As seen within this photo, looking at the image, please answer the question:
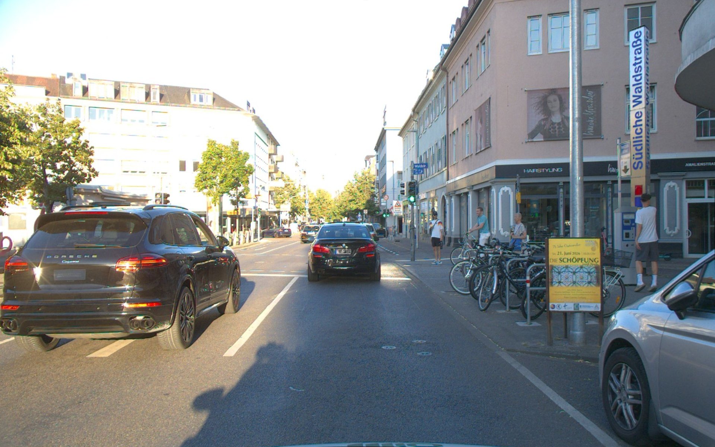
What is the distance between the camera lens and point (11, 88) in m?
20.4

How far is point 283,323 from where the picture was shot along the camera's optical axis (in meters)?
9.21

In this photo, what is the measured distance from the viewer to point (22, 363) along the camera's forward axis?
21.8 feet

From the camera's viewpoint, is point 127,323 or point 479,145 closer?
point 127,323

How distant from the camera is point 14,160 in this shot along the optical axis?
2021 cm

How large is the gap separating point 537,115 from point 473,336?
19.4 meters

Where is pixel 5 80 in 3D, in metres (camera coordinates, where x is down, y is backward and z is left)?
(-4.38, -19.89, 11.82)

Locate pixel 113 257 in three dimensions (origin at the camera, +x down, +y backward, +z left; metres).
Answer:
(0.38, -6.22, 2.58)

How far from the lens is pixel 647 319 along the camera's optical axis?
416 centimetres

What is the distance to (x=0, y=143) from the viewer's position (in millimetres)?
20798

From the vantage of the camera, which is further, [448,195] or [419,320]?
[448,195]

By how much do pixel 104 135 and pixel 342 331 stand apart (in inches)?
3008

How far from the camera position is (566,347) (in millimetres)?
7108

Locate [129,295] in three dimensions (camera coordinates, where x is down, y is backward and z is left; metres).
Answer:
(0.75, -6.25, 2.43)

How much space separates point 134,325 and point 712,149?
23934 mm

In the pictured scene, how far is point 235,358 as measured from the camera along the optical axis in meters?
6.78

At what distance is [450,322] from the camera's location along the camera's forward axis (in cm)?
917

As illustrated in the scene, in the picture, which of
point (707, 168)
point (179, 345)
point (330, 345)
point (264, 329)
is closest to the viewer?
point (179, 345)

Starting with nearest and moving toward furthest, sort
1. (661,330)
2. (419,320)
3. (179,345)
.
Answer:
1. (661,330)
2. (179,345)
3. (419,320)

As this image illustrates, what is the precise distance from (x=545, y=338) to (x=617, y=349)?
340 centimetres

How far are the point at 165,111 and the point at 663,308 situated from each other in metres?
81.8

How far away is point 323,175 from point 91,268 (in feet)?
189

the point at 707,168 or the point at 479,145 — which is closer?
the point at 707,168
